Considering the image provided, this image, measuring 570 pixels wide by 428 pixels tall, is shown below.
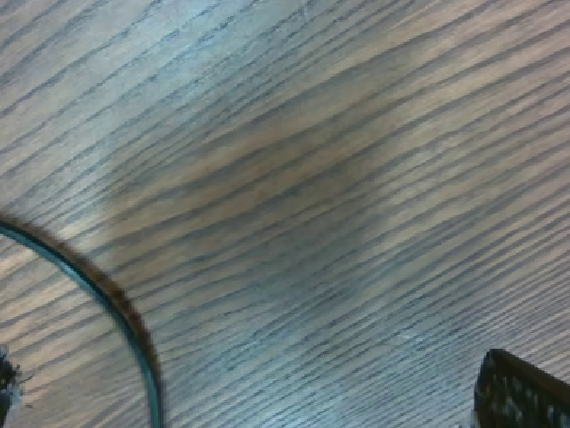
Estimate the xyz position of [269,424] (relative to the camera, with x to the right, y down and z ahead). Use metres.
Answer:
(-0.007, 0.087, 0.197)

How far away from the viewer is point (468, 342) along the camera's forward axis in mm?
196

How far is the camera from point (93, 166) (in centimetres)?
16.8

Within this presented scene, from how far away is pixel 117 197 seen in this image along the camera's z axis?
0.562 ft

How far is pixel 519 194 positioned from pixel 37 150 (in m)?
0.180

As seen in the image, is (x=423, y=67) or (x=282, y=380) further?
(x=282, y=380)

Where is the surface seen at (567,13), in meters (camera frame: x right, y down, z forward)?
(0.099, -0.071, 0.171)

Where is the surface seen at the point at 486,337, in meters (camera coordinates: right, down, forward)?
(0.080, 0.049, 0.196)

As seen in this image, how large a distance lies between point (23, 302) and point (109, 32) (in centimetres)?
10.7

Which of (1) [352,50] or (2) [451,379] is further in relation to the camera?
(2) [451,379]

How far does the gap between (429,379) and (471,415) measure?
2.5 cm

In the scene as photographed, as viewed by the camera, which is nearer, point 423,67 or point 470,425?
point 423,67

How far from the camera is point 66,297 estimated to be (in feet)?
0.584

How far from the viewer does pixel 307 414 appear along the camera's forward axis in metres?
0.197

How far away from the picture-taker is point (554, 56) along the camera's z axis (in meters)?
0.173

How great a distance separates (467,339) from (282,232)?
8.7 cm

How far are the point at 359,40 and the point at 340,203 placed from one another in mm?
59

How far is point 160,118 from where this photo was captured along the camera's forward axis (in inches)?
6.56

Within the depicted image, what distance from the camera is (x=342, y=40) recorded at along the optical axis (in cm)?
16.6

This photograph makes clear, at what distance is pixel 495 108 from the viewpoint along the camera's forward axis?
0.577ft

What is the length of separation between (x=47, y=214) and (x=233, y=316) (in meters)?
0.081
